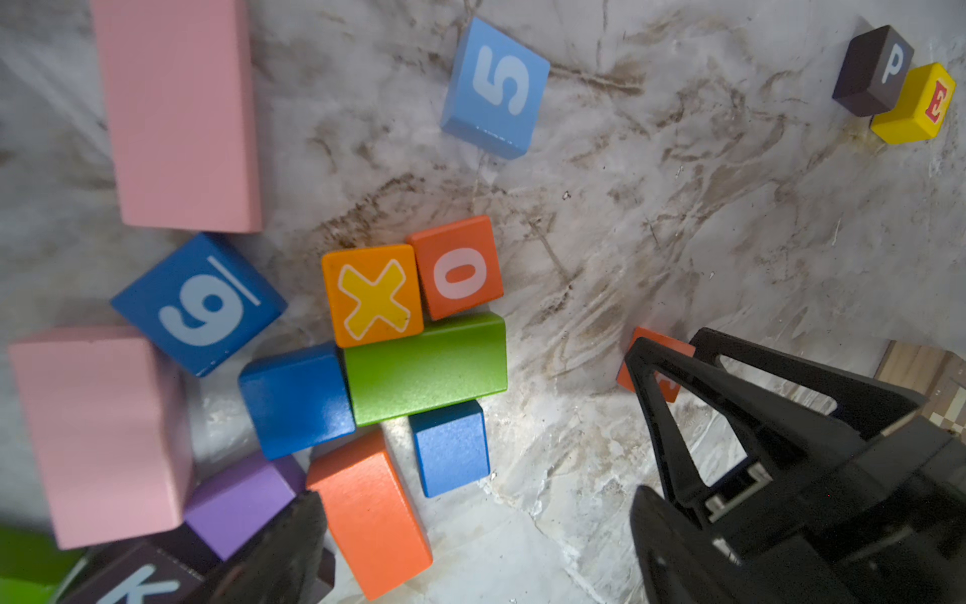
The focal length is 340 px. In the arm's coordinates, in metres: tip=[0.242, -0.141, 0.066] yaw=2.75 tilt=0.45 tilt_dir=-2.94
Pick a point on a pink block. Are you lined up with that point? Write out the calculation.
Pink block: pixel (98, 384)
Spot straight below the gripper: (438, 430)
Gap right in the picture ≈ -0.095 m
Gap up in the picture ≈ 0.032 m
Picture right, in the arm's axes = (cos(yaw), sin(yaw)) = (cos(2.75), sin(2.75)) = (-0.924, 0.382)
Picture up, in the arm's axes = (-sin(yaw), cos(yaw)) = (-0.382, -0.924)
Move = gap right × picture right + gap up × picture up = -0.095 × (-0.924, 0.382) + 0.032 × (-0.382, -0.924) = (0.076, -0.066) m
Target = tip + move = (0.242, -0.141) + (0.076, -0.066) = (0.318, -0.207) m
Distance to move = √(0.076² + (-0.066)²) = 0.101 m
Lined up (within 0.02 m)? 0.101 ≥ 0.02, so no
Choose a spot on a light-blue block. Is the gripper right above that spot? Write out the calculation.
Light-blue block: pixel (293, 384)
Spot straight below the gripper: (438, 430)
Gap right in the picture ≈ -0.047 m
Gap up in the picture ≈ 0.025 m
Picture right, in the arm's axes = (cos(yaw), sin(yaw)) = (cos(2.75), sin(2.75)) = (-0.924, 0.382)
Picture up, in the arm's axes = (-sin(yaw), cos(yaw)) = (-0.382, -0.924)
Move = gap right × picture right + gap up × picture up = -0.047 × (-0.924, 0.382) + 0.025 × (-0.382, -0.924) = (0.034, -0.041) m
Target = tip + move = (0.242, -0.141) + (0.034, -0.041) = (0.276, -0.182) m
Distance to move = √(0.034² + (-0.041)²) = 0.053 m
Lined up (within 0.02 m)? 0.053 ≥ 0.02, so no
